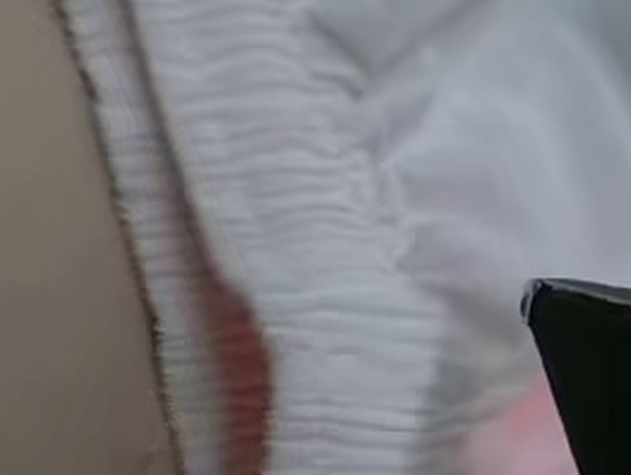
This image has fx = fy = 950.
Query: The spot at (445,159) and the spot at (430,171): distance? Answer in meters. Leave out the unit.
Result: 0.003
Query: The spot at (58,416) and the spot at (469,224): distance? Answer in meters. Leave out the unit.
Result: 0.055
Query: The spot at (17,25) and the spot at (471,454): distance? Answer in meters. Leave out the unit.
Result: 0.078
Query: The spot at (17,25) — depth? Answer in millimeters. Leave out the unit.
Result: 121
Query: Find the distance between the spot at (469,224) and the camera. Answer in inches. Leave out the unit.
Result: 4.7
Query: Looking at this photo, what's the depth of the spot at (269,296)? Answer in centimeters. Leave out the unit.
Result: 11.1
